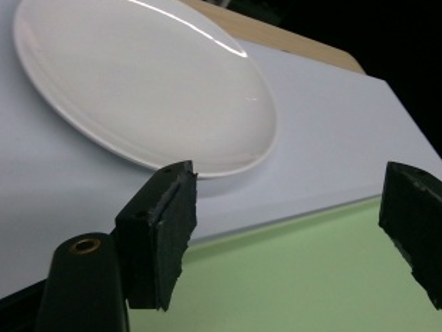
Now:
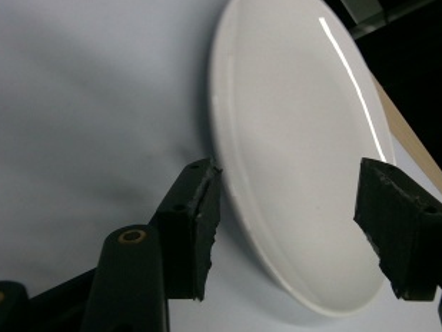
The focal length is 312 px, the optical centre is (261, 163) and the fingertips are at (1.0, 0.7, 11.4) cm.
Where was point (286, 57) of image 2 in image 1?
[108, 32]
